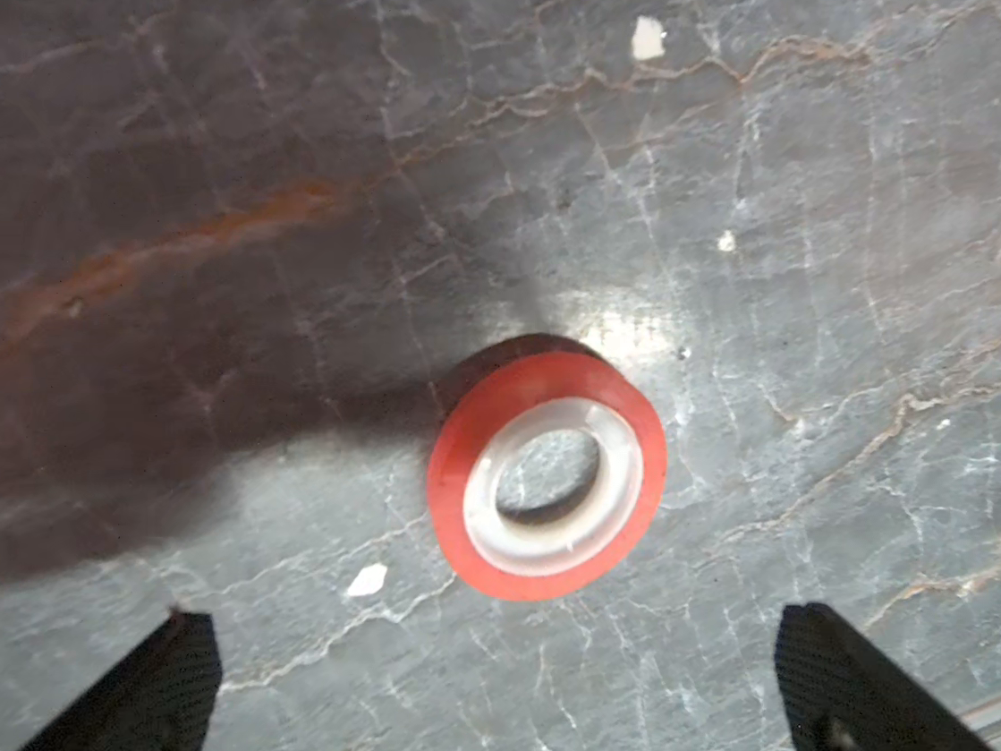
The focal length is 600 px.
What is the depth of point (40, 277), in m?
0.094
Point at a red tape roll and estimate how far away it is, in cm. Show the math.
Location: (544, 395)
Endpoints: (457, 573), (628, 382)
Apparent span = sqrt((628 - 457)**2 + (573 - 382)**2) = 256 px
True span ~ 5.1 cm
Depth = focal length * true span / apparent span = 600 * 5.1 / 256 = 12.0 cm
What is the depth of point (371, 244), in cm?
10.7
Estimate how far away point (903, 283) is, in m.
0.148
